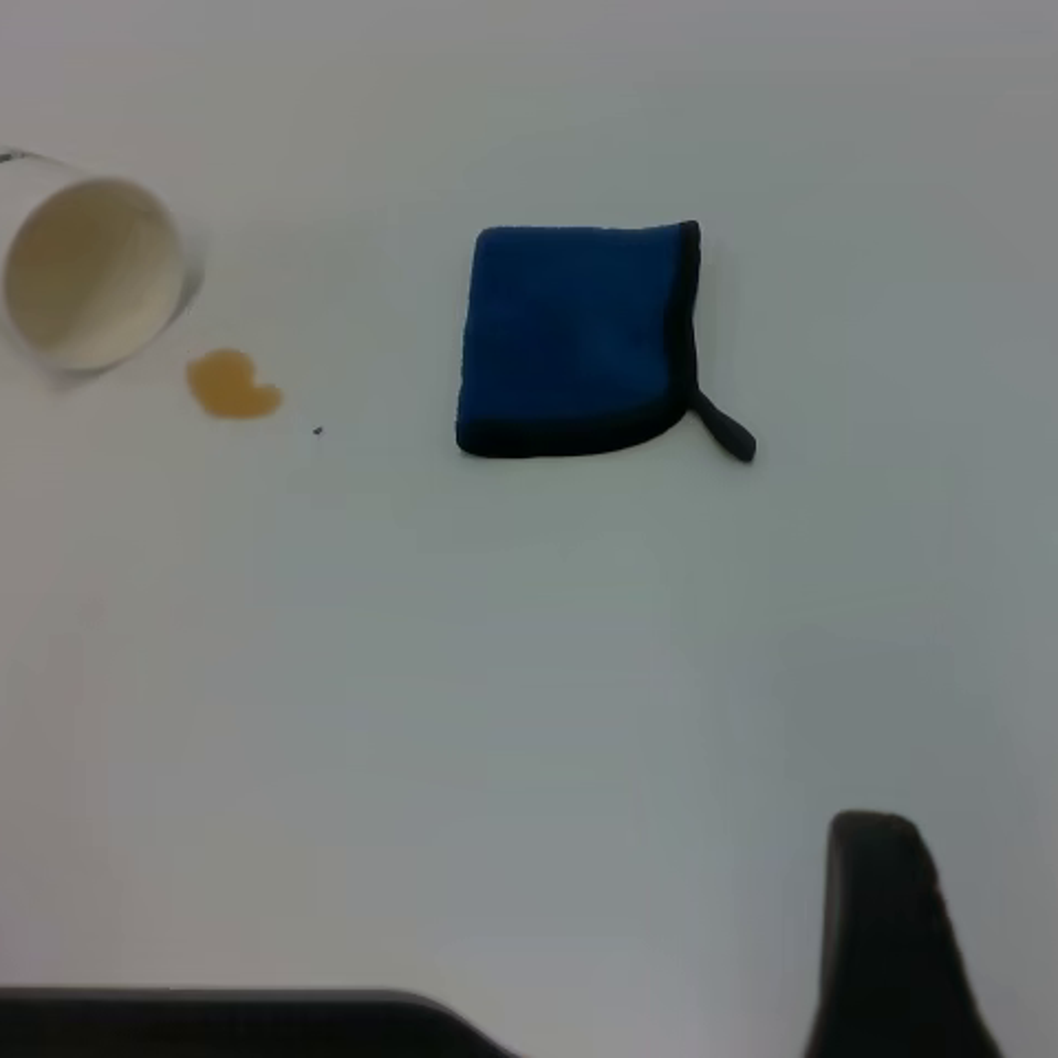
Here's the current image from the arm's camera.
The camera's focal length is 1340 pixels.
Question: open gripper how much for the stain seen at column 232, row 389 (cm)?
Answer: 3.1 centimeters

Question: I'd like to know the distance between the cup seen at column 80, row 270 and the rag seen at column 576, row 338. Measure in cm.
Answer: 23.3 centimeters

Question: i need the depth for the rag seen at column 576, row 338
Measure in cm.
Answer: 60.2 centimeters

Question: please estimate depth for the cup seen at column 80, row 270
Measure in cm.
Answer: 62.3 centimeters

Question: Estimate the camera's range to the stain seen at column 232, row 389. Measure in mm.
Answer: 617 millimeters

